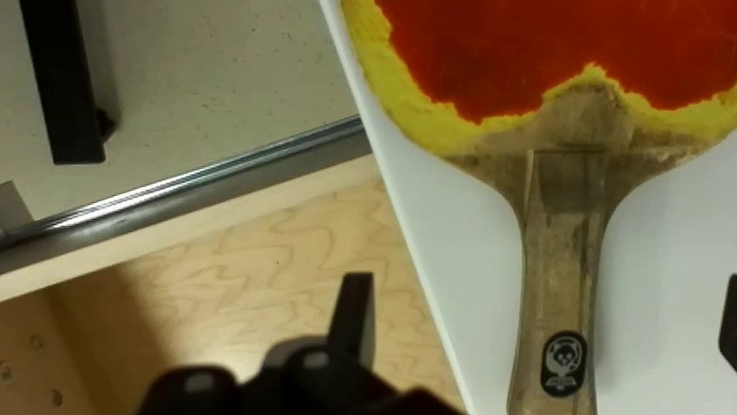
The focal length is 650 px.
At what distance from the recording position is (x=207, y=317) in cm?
41.6

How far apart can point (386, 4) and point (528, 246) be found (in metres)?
0.085

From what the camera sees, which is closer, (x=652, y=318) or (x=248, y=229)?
(x=652, y=318)

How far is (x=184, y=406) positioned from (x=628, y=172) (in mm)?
153

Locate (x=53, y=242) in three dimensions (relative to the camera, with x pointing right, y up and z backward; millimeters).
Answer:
(-168, -19, -363)

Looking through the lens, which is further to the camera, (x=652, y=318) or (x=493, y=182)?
(x=652, y=318)

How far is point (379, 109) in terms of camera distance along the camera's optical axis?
8.25 inches

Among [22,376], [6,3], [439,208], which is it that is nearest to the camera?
[439,208]

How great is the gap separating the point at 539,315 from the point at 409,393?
116 mm

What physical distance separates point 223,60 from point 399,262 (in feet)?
2.407

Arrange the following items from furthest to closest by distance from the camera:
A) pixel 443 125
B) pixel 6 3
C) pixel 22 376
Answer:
1. pixel 6 3
2. pixel 22 376
3. pixel 443 125

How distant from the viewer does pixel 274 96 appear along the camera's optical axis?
107.0 cm

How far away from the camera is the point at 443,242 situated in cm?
22.4

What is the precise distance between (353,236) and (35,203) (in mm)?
852

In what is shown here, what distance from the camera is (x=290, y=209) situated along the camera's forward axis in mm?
395

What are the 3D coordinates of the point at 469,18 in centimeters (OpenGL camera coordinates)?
(2.9, 5.5, -18.8)

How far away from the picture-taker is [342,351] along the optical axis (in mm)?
120

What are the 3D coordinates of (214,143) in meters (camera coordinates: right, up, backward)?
(-0.246, 0.103, -1.081)

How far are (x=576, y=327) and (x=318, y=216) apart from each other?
8.64 inches

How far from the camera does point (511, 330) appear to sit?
0.764 ft

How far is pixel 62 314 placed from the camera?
1.335ft

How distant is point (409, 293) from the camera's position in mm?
413
